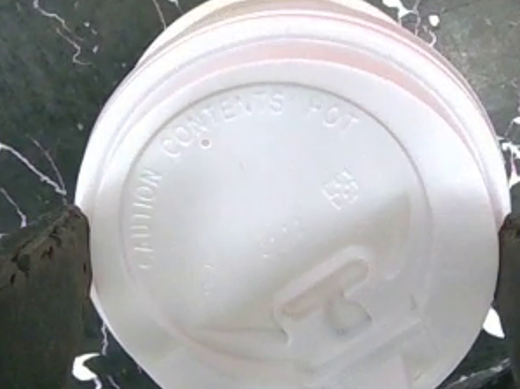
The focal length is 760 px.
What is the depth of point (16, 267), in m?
0.111
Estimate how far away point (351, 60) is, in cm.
13.2
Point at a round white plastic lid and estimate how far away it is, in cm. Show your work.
Position in the image: (287, 196)
Edges: (137, 68), (453, 368)
Size in pixels = √((453 − 137)² + (368 − 68)²) = 436 px
Actual size ≈ 8.4 cm
Distance from the camera = focal length × actual size ÷ size in pixels = 760 × 8.4 ÷ 436 = 14.6 cm
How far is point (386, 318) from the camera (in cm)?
14.5
